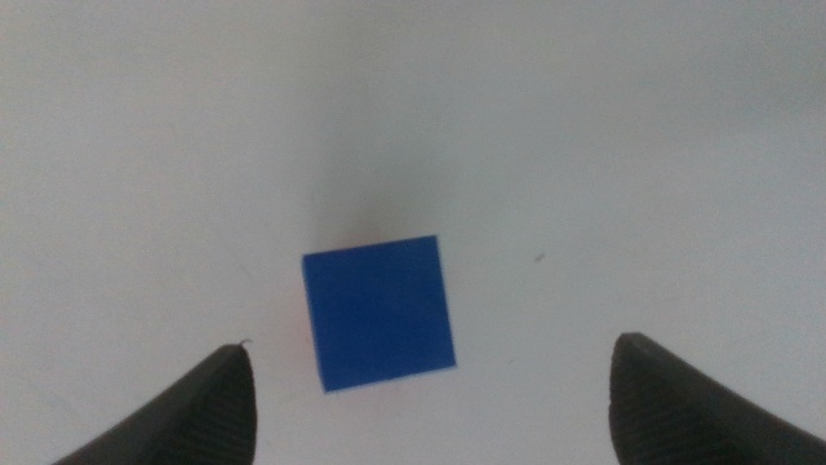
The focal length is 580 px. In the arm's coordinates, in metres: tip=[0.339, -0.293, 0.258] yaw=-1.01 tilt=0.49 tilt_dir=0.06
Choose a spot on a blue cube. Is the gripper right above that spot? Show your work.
Blue cube: at (381, 311)
Going straight down, the gripper lands at: (363, 336)
Offset right in the image ≈ 0.006 m
Offset up in the image ≈ 0.008 m
Image right, in the arm's axes = (cos(yaw), sin(yaw)) = (cos(-1.01), sin(-1.01)) = (0.532, -0.847)
Image up, in the arm's axes = (-sin(yaw), cos(yaw)) = (0.847, 0.532)
Move = offset right × image right + offset up × image up = 0.006 × (0.532, -0.847) + 0.008 × (0.847, 0.532) = (0.010, -0.001) m
Goal = tip + move = (0.339, -0.293) + (0.010, -0.001) = (0.349, -0.294) m
Distance to move = √(0.010² + (-0.001)²) = 0.010 m
Lined up (within 0.02 m)? 0.010 < 0.02, so yes
